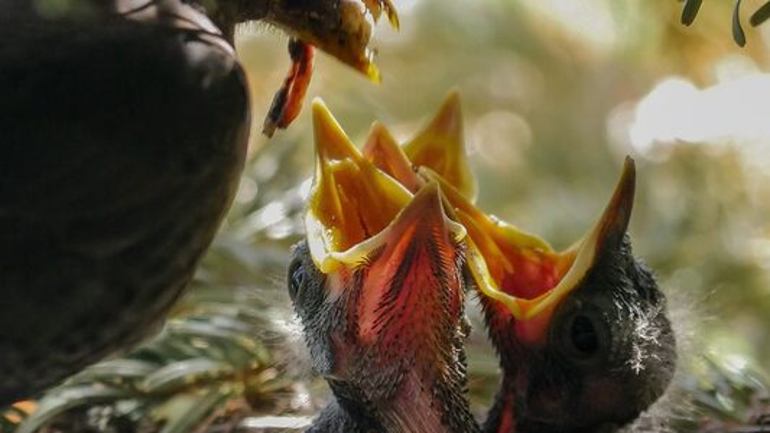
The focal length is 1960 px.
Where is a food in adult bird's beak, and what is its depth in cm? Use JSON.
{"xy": [291, 88], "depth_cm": 30.4}
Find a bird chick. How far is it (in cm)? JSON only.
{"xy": [405, 351], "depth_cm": 30.0}
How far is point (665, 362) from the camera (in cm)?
31.7
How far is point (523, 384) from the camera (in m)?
0.316
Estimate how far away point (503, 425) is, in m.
0.322
